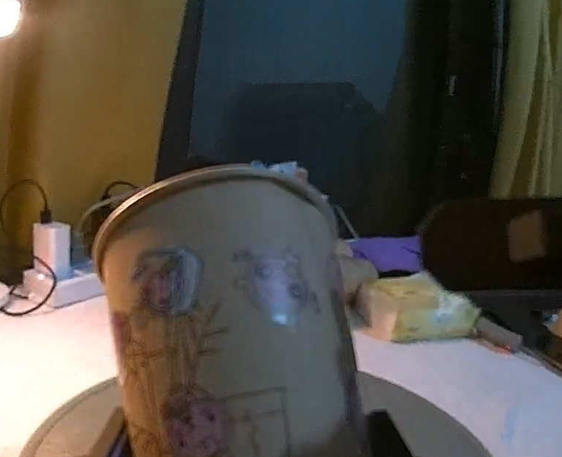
Which one is less deep in the scene, the point at column 82, row 366 or the point at column 462, row 314?
Answer: point at column 82, row 366
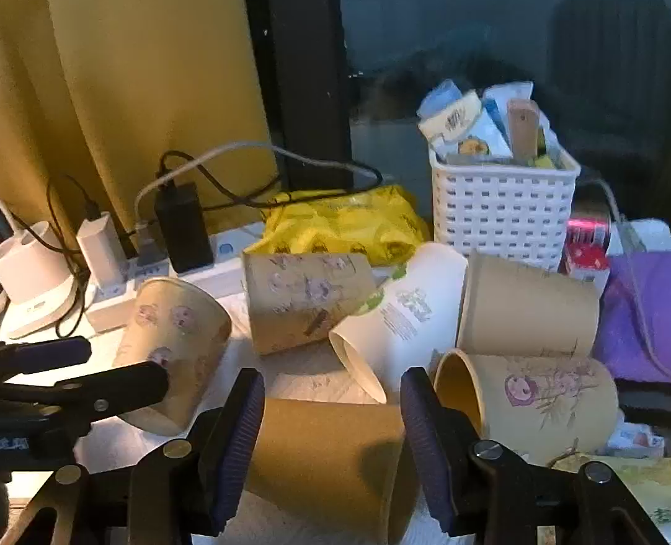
Which one is less deep in the scene, the point at column 632, row 410 or the point at column 410, row 88?
Answer: point at column 632, row 410
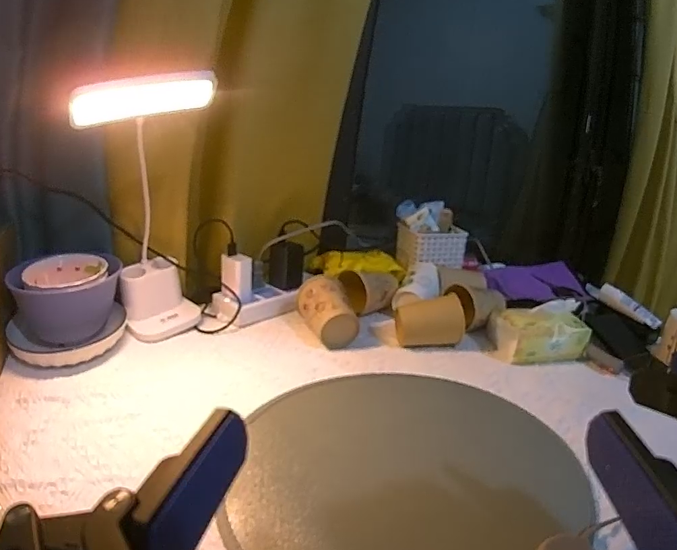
Which one is less deep in the scene, the point at column 440, row 69 or the point at column 459, row 453?
Answer: point at column 459, row 453
